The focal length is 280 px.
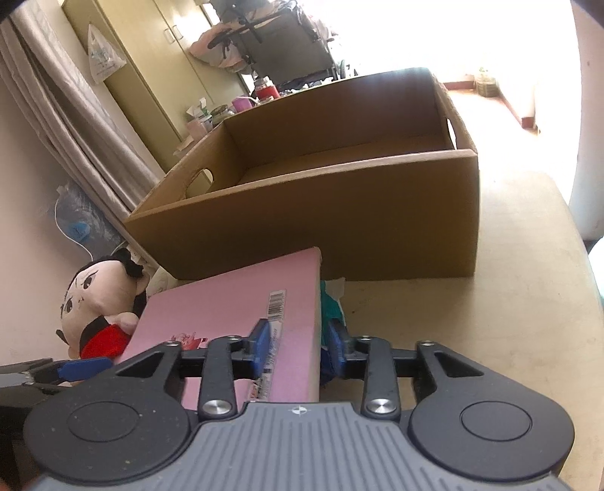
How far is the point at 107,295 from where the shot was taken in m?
0.265

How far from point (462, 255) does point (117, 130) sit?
121.1cm

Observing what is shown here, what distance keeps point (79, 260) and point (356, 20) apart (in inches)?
94.96

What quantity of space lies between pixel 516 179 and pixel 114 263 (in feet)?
1.545

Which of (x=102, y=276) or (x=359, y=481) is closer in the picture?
(x=359, y=481)

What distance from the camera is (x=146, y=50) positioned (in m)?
0.914

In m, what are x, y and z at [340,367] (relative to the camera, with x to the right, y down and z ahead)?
(0.014, 0.038, 0.093)

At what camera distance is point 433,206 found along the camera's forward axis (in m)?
0.160

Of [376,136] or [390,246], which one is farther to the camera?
[376,136]

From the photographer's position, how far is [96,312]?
255 mm

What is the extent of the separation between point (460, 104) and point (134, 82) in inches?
77.63

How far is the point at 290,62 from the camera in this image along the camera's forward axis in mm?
1193

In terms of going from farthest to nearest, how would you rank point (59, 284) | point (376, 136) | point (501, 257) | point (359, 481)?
1. point (59, 284)
2. point (376, 136)
3. point (501, 257)
4. point (359, 481)

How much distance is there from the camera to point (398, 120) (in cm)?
35.4

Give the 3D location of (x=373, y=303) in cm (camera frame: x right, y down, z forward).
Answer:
(6.0, 3.6, 22.2)

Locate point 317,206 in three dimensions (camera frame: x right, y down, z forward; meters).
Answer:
(0.012, -0.035, 0.190)

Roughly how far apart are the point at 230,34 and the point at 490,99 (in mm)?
1739

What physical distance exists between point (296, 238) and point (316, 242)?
16mm

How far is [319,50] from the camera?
1.135 m

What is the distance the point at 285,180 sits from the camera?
0.181m

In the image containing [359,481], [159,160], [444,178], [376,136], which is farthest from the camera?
[159,160]

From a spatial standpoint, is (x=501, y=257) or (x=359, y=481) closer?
(x=359, y=481)

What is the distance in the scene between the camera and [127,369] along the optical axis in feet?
0.228
